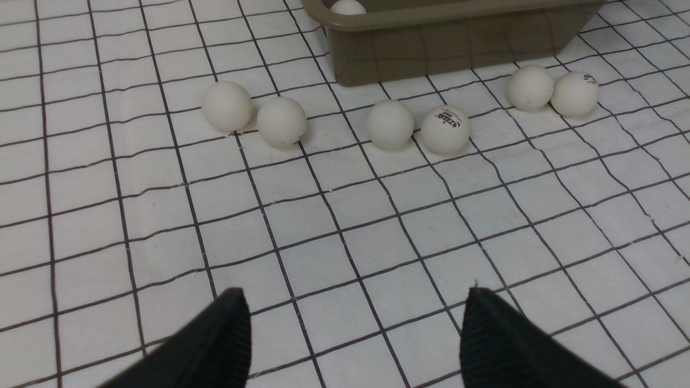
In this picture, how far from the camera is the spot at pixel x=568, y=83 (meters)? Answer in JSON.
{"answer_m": 0.45}
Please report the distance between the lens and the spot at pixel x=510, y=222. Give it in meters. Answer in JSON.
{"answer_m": 0.38}
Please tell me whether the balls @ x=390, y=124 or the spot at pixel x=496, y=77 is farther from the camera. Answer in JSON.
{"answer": "spot at pixel x=496, y=77"}
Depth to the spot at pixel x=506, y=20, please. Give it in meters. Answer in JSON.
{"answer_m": 0.43}
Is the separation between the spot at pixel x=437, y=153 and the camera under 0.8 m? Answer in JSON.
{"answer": true}
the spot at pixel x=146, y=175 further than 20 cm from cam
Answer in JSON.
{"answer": true}
